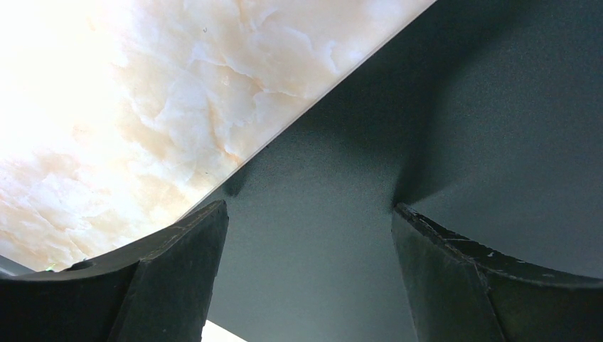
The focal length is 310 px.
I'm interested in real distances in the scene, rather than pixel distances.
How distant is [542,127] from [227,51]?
0.12 meters

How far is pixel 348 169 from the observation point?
0.457 feet

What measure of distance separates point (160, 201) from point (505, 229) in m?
0.18

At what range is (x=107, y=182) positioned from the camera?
158 mm

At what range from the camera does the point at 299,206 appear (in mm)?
155

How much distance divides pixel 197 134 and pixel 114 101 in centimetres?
3.6

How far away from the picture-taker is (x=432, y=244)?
3.89 inches

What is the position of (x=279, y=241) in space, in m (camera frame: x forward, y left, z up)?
(0.173, 0.015, -0.040)

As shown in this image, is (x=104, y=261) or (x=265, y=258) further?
(x=265, y=258)

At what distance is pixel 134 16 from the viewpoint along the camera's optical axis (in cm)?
10.7

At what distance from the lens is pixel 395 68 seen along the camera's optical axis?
0.11 m

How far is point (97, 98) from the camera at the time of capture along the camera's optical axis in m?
0.13

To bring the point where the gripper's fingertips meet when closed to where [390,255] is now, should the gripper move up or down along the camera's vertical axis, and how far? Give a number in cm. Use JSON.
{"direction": "down", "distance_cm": 2.8}

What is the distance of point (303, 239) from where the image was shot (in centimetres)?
17.0

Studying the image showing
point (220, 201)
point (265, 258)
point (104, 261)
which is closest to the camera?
point (104, 261)

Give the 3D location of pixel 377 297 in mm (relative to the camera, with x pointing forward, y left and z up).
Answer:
(198, -46, -82)

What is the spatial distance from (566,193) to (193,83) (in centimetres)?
16.8

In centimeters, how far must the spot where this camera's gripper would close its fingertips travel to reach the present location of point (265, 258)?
5.3

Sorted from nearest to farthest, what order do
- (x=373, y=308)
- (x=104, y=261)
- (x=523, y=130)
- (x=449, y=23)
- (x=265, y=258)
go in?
(x=104, y=261) < (x=449, y=23) < (x=523, y=130) < (x=265, y=258) < (x=373, y=308)

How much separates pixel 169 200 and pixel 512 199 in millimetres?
169

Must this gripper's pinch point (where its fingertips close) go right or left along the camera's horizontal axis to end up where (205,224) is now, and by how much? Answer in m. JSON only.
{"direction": "left", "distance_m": 0.040}

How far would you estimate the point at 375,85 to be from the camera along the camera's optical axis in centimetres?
11.5

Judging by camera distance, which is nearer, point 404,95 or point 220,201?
point 404,95

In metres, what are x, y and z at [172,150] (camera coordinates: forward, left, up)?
(0.142, 0.062, 0.009)

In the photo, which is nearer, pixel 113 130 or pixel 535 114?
pixel 535 114

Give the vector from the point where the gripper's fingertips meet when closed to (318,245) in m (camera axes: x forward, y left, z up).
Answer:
(0.023, -0.006, -0.022)

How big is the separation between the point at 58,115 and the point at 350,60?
13.0 centimetres
